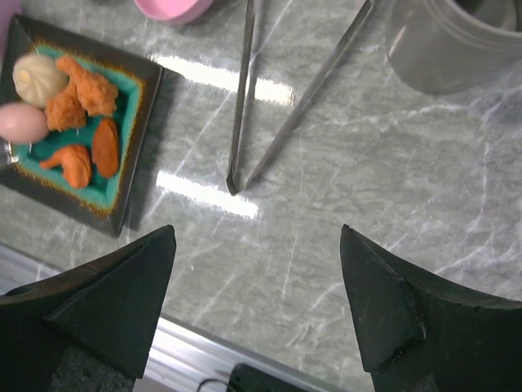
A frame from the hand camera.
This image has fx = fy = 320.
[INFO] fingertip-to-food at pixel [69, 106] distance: 31.6 cm.
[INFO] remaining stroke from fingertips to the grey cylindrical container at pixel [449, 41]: 9.6 cm.
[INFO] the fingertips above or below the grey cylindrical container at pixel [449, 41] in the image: Below.
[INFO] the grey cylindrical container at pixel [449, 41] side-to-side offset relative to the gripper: 10.5 cm right.
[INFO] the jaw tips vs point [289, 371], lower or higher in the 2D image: Higher.
